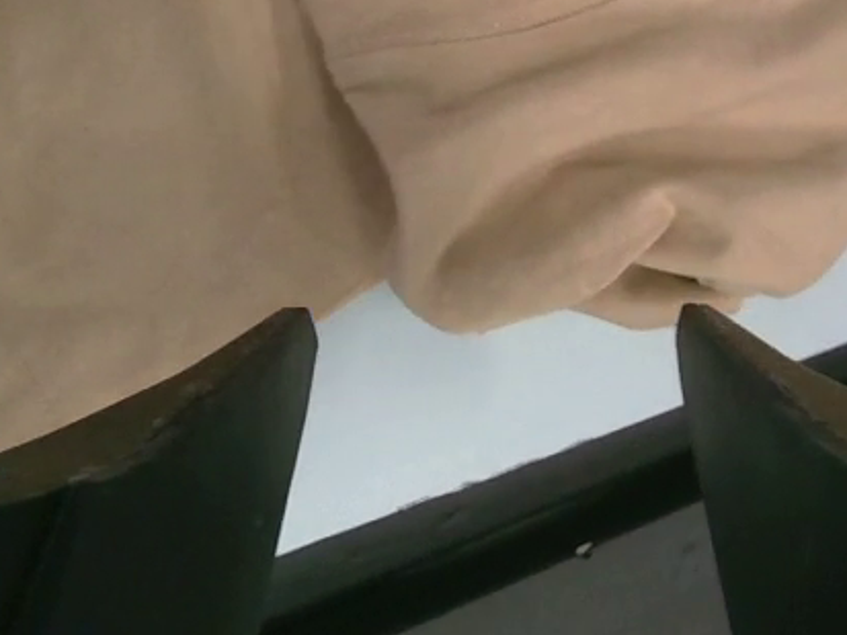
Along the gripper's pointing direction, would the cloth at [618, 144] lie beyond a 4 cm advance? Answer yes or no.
Yes.
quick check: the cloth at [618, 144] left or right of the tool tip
Right.
